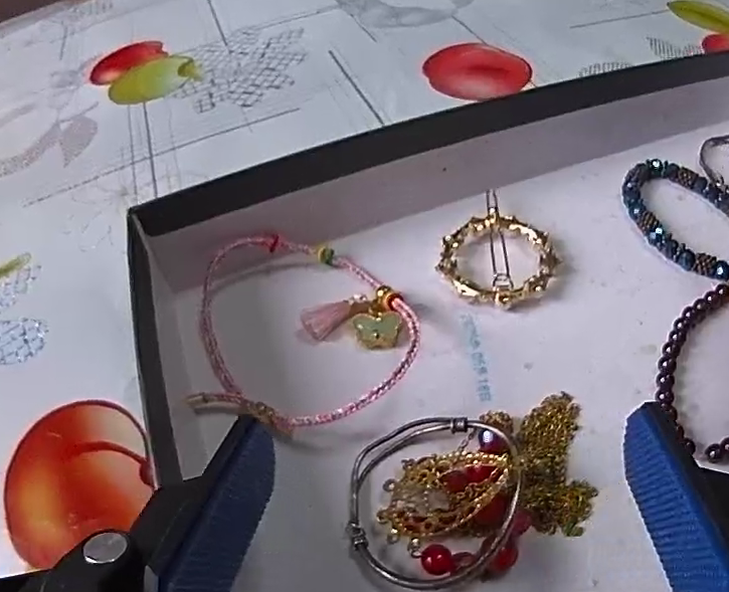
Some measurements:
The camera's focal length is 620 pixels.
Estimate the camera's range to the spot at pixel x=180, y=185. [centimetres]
25.8 cm
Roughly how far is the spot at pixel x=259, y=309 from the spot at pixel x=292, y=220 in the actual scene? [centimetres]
3.2 cm
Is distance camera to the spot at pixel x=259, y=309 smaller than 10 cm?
no
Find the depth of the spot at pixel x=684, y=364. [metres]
0.170 m
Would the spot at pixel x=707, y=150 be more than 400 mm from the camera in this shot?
no
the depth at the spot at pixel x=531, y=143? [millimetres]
220 mm
